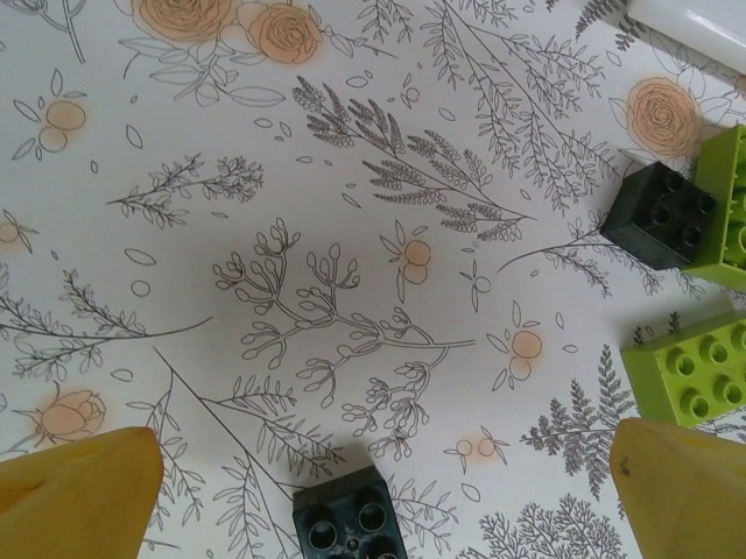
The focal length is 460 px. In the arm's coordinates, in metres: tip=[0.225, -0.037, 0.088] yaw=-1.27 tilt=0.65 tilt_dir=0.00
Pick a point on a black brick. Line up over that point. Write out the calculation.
Black brick: at (342, 518)
Spot straight below the gripper: (340, 407)
Offset right in the image ≈ -0.002 m
Offset up in the image ≈ -0.033 m
Image right, in the arm's axes = (cos(yaw), sin(yaw)) = (cos(-1.27), sin(-1.27)) = (0.296, -0.955)
Image up, in the arm's axes = (-sin(yaw), cos(yaw)) = (0.955, 0.296)
Move = offset right * image right + offset up * image up = -0.002 * (0.296, -0.955) + (-0.033) * (0.955, 0.296) = (-0.032, -0.008) m
Target = tip + move = (0.225, -0.037) + (-0.032, -0.008) = (0.193, -0.045) m
Distance to move = sqrt((-0.032)^2 + (-0.008)^2) = 0.033 m
Lined up before moving (within 0.02 m)? 0.033 >= 0.02, so no
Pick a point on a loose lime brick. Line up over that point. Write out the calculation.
Loose lime brick: at (694, 379)
Spot straight below the gripper: (340, 407)
Offset right in the image ≈ 0.134 m
Offset up in the image ≈ 0.007 m
Image right, in the arm's axes = (cos(yaw), sin(yaw)) = (cos(-1.27), sin(-1.27)) = (0.296, -0.955)
Image up, in the arm's axes = (-sin(yaw), cos(yaw)) = (0.955, 0.296)
Move = offset right * image right + offset up * image up = 0.134 * (0.296, -0.955) + 0.007 * (0.955, 0.296) = (0.046, -0.126) m
Target = tip + move = (0.225, -0.037) + (0.046, -0.126) = (0.271, -0.163) m
Distance to move = sqrt(0.046^2 + (-0.126)^2) = 0.134 m
Lined up before moving (within 0.02 m)? 0.134 >= 0.02, so no
